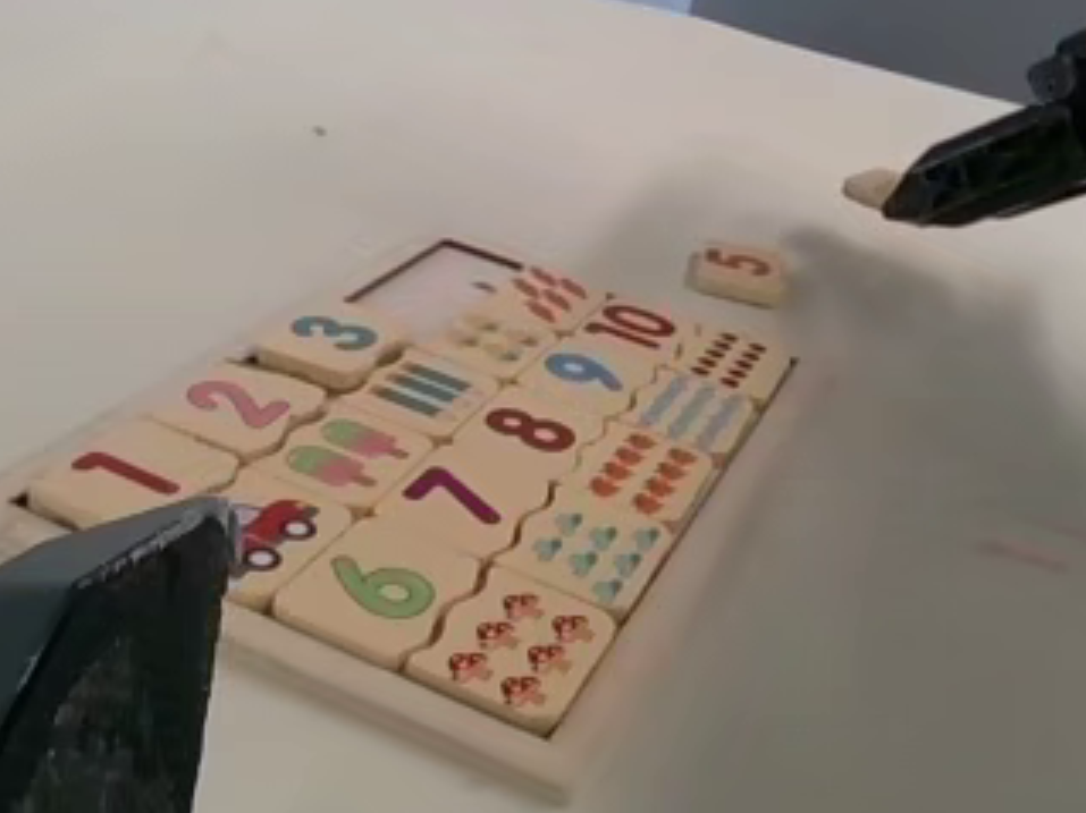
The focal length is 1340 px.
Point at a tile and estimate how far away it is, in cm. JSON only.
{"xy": [376, 593], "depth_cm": 24.6}
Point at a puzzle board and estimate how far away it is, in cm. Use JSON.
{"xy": [488, 464], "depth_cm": 29.2}
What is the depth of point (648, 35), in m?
0.714
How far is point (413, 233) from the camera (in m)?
0.407
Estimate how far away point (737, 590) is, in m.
0.274
